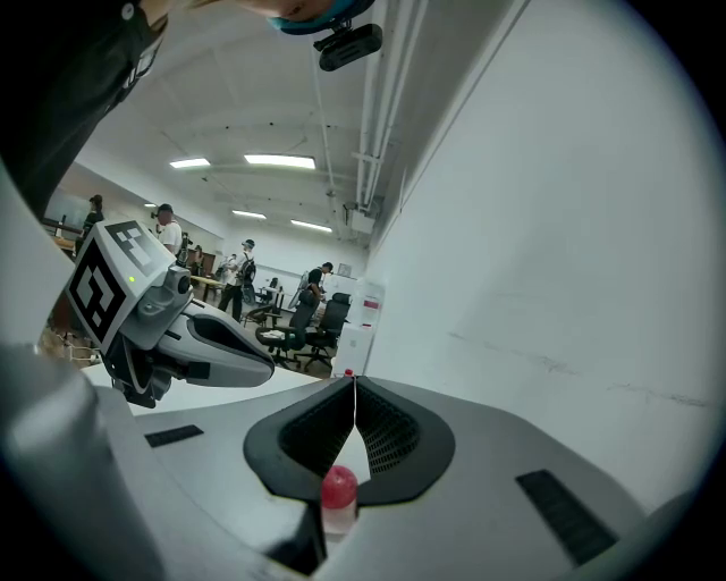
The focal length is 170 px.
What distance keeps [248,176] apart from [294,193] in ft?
3.903

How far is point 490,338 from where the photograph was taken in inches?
11.96

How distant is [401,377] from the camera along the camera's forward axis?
70.9cm

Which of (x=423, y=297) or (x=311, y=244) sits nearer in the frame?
(x=423, y=297)

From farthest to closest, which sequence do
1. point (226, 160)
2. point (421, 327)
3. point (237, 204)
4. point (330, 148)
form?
point (237, 204) > point (226, 160) > point (330, 148) > point (421, 327)

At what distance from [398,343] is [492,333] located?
608mm

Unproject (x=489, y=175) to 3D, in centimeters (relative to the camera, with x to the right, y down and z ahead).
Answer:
(37.3, -33.8, 38.1)

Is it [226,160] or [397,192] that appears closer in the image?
[397,192]

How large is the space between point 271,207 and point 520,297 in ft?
18.169

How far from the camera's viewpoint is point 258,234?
4.560 meters

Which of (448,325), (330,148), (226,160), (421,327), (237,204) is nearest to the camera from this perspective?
(448,325)

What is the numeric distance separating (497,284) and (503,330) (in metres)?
0.104

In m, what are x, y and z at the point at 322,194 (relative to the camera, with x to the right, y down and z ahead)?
(-0.941, -2.194, 3.600)

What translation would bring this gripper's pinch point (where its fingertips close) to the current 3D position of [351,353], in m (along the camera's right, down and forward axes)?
(-0.104, 0.521, 1.371)

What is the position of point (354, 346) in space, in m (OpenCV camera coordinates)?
(-0.080, 0.511, 1.482)

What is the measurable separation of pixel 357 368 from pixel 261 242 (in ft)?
15.778

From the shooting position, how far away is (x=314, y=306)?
6.552ft

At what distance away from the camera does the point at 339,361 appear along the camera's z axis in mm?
1474

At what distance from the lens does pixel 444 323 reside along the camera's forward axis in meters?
0.505

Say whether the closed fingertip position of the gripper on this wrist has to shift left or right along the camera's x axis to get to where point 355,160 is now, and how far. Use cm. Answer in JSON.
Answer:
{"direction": "left", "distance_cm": 12.6}

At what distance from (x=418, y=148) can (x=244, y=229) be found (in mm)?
5292

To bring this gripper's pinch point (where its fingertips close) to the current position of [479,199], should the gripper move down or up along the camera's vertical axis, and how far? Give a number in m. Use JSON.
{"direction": "up", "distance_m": 0.330}

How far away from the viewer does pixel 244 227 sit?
4516mm

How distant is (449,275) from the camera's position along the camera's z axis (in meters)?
0.544

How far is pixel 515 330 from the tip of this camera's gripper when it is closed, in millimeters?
317

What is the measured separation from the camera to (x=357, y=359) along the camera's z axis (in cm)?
147.5

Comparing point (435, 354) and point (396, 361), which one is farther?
point (396, 361)
